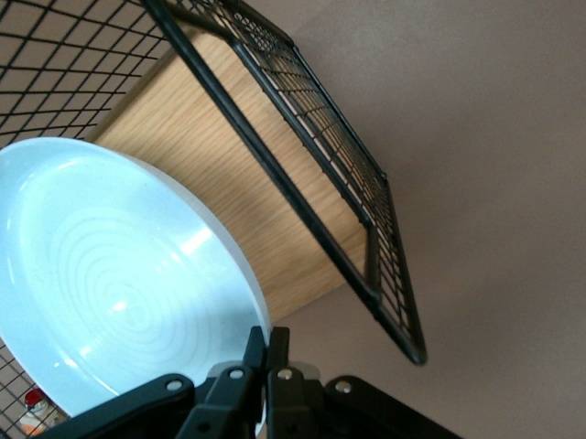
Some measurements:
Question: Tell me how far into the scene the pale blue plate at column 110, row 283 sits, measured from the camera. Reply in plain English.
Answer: Relative to the camera, the pale blue plate at column 110, row 283 sits at a depth of 17.9 centimetres.

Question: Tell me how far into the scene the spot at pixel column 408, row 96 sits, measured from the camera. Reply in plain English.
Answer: Relative to the camera, the spot at pixel column 408, row 96 sits at a depth of 31.0 centimetres.

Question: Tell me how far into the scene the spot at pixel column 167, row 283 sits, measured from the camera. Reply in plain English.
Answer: Relative to the camera, the spot at pixel column 167, row 283 sits at a depth of 17.0 centimetres.

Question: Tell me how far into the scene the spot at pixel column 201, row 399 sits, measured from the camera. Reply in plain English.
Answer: Relative to the camera, the spot at pixel column 201, row 399 sits at a depth of 11.2 centimetres.

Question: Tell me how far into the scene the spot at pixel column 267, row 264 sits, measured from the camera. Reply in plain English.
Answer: Relative to the camera, the spot at pixel column 267, row 264 sits at a depth of 20.9 centimetres.

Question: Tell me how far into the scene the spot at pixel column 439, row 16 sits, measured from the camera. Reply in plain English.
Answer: Relative to the camera, the spot at pixel column 439, row 16 sits at a depth of 28.5 centimetres.

